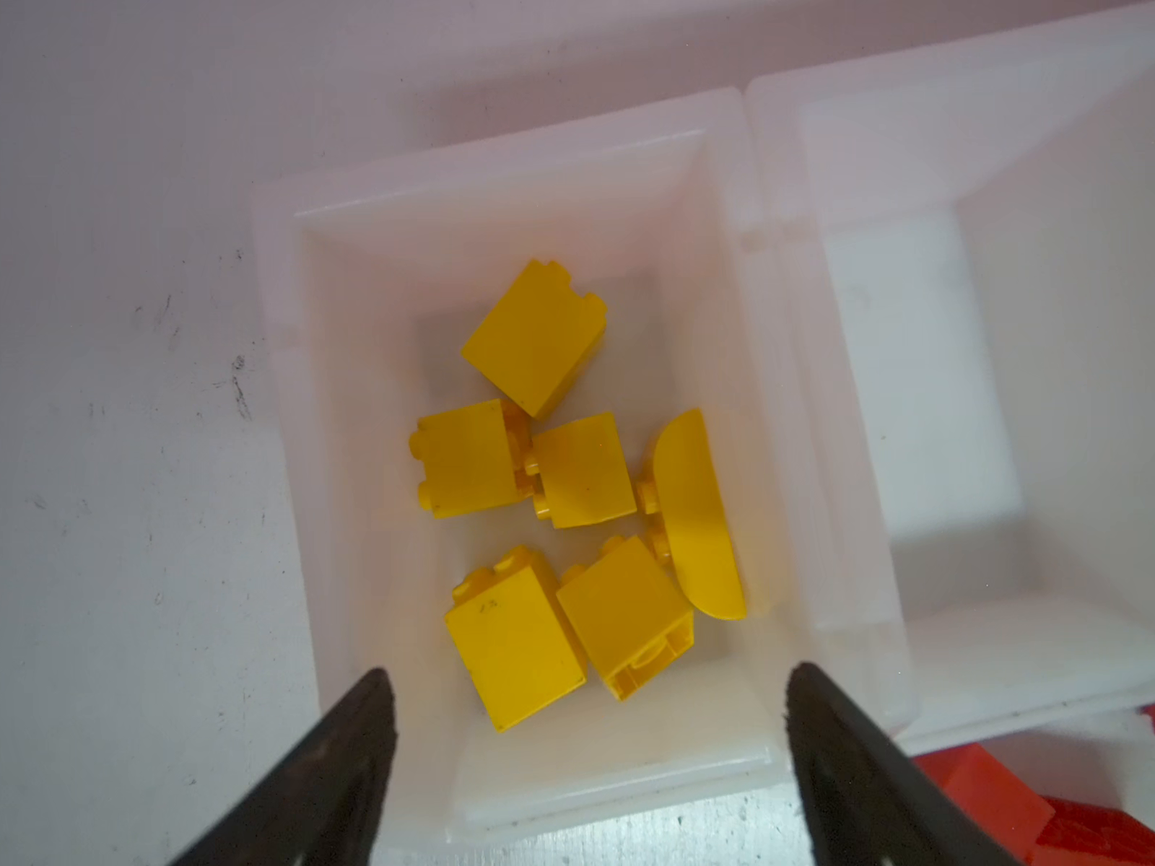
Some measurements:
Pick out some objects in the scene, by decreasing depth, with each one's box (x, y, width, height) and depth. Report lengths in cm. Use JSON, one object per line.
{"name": "yellow toy block", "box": [525, 413, 112, 115], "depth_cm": 16.0}
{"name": "yellow toy block", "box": [461, 260, 145, 159], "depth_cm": 15.9}
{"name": "yellow toy block", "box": [409, 399, 124, 119], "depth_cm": 15.7}
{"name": "yellow toy block", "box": [557, 536, 136, 165], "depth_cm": 15.7}
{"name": "yellow toy block", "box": [637, 409, 110, 211], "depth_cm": 15.5}
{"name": "red toy block", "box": [915, 744, 139, 117], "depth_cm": 15.4}
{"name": "yellow toy block", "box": [445, 546, 142, 186], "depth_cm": 15.3}

